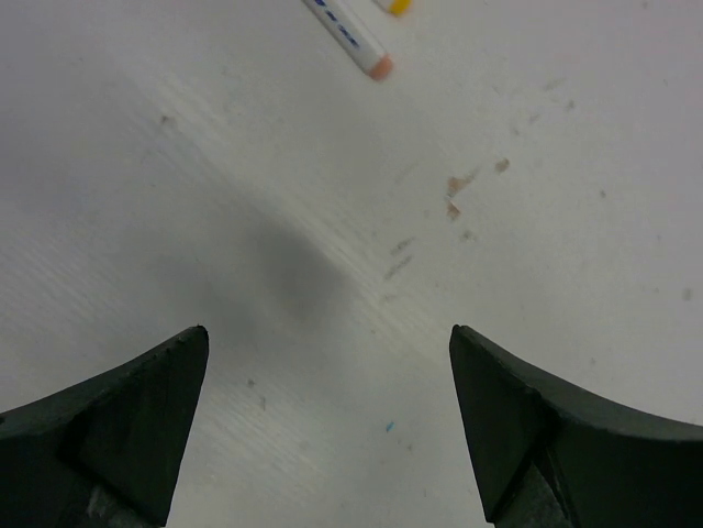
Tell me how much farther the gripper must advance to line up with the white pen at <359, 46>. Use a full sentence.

To be level with the white pen at <359, 46>, the gripper must still advance 12.9 cm.

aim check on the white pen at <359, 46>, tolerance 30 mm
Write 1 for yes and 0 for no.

0

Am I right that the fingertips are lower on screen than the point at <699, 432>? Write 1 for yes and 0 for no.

0.

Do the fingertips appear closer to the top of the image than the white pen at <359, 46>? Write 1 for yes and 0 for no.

0.

